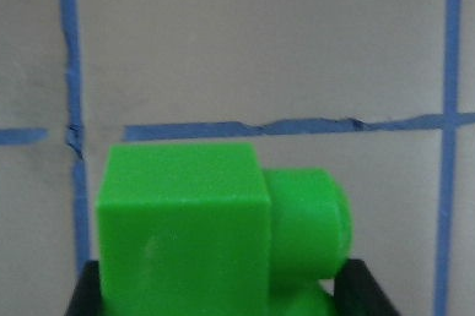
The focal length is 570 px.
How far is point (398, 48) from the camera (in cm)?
36.0
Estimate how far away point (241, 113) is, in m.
0.357
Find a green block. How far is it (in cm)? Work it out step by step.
Pixel: (217, 245)
Endpoints: (100, 260), (343, 260)
Apparent size = 343 − 100 = 243 px
True size ≈ 5.9 cm
Depth = focal length × true size / apparent size = 570 × 5.9 / 243 = 13.8 cm
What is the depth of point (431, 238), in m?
0.383
